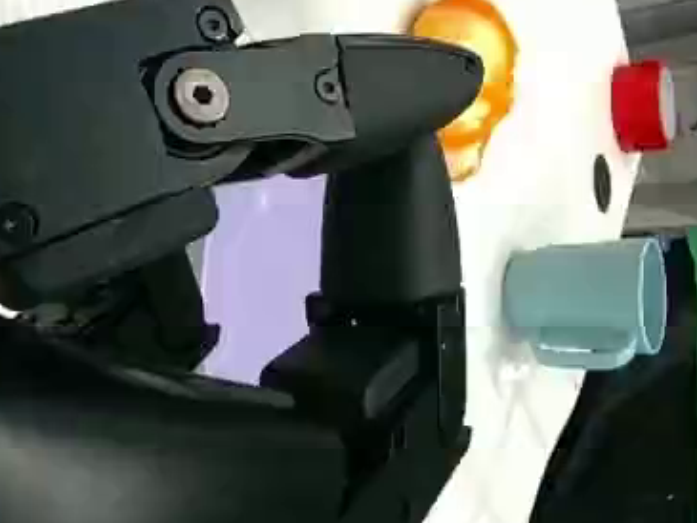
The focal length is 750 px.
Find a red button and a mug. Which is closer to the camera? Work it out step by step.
Red button: pixel (640, 102), depth ≈ 76.0 cm
Mug: pixel (583, 300), depth ≈ 48.1 cm
Depths: 48.1 < 76.0
Closer: mug
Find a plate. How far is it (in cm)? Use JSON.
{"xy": [260, 256], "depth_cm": 30.7}
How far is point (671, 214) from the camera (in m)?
2.283
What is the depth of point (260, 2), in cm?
31.2
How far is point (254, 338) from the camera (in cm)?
30.2
